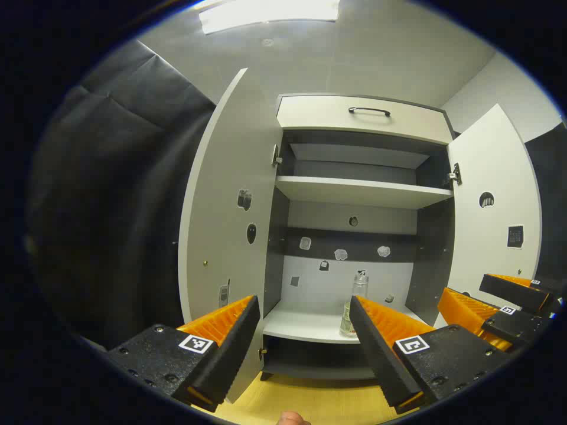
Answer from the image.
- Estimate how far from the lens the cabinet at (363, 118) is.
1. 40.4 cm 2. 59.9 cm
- 1
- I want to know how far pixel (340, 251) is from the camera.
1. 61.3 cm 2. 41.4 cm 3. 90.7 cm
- 1
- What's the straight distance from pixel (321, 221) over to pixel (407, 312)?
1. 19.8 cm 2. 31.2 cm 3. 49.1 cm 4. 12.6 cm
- 3
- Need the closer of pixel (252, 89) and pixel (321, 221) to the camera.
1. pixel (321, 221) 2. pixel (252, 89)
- 2
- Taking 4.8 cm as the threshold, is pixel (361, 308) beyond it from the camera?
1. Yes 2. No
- 1
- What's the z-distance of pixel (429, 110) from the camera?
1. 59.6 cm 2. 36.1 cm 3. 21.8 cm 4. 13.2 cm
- 2
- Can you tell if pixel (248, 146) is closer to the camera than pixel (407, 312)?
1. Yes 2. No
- 1
